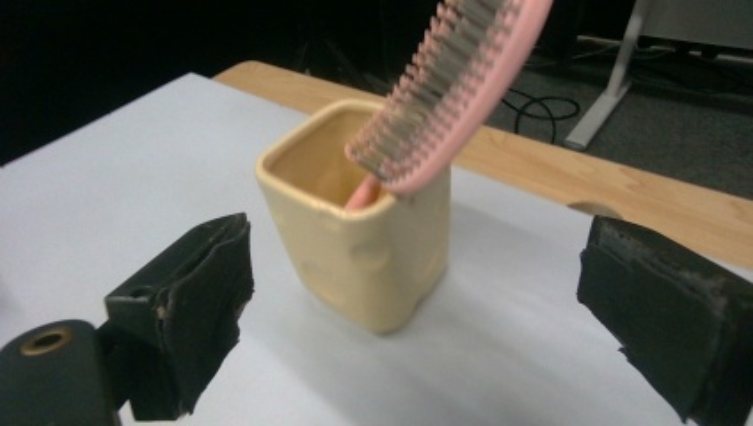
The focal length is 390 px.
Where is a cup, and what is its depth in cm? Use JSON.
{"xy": [366, 252], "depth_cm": 17.5}
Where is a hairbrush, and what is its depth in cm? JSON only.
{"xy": [459, 75], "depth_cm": 12.4}
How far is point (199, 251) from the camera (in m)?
0.07
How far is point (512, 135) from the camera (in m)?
0.39
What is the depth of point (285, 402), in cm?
21.6
